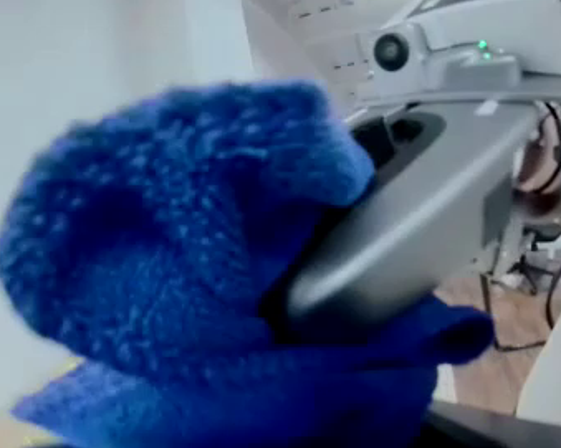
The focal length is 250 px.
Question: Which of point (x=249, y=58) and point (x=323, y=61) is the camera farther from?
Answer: Point (x=323, y=61).

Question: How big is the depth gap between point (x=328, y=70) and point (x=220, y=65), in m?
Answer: 2.53 m.

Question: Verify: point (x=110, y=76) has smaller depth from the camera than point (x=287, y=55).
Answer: Yes.

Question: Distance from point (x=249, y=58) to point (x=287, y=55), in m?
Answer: 1.24 m.

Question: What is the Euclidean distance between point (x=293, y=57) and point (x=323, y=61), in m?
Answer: 1.18 m.

